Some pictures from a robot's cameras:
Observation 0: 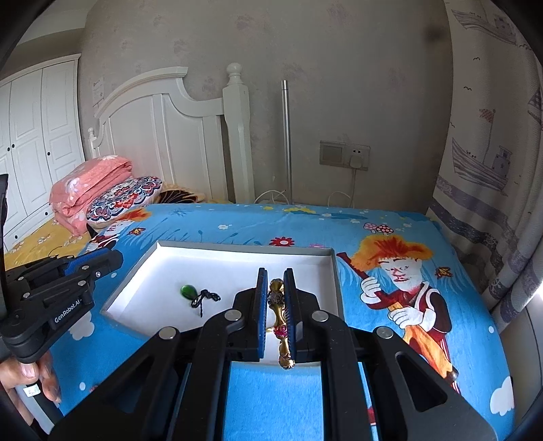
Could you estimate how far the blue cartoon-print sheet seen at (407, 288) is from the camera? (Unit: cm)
Approximately 24.8 cm.

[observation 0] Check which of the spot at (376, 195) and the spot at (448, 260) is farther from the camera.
The spot at (376, 195).

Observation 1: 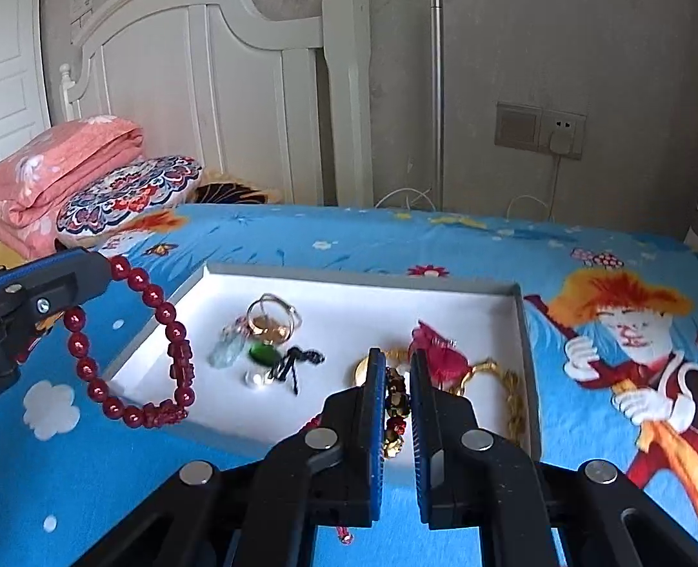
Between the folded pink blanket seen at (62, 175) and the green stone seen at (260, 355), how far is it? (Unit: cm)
Approximately 105.9 cm.

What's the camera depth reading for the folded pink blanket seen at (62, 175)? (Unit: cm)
Approximately 91.6 cm.

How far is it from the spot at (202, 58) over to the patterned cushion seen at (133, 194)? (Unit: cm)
Approximately 44.4 cm.

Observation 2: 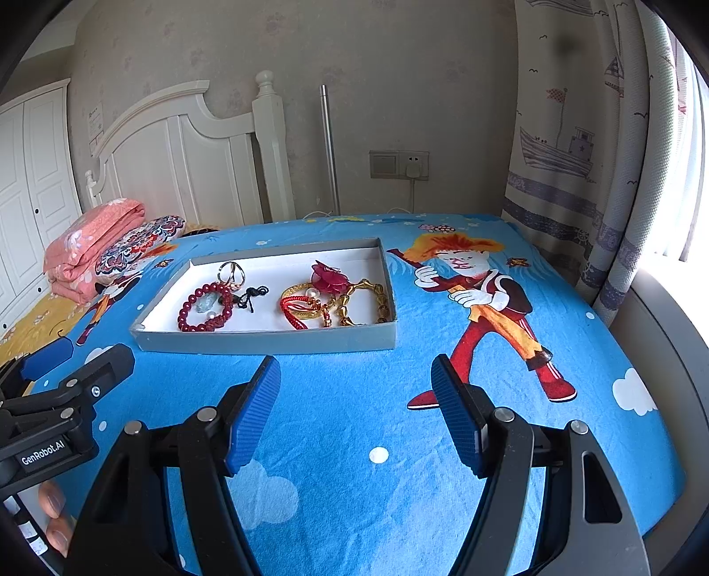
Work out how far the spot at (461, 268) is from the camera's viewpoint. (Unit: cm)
Approximately 34.7 cm.

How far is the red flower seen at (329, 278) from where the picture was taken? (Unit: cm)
Approximately 28.4 cm.

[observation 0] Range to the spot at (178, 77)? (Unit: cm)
Approximately 68.8 cm.

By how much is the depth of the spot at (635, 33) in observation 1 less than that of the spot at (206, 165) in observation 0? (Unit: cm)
40.0 cm.

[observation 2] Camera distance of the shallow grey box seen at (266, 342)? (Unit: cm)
Approximately 23.2 cm.

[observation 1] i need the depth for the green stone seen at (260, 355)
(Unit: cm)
Approximately 29.9 cm.

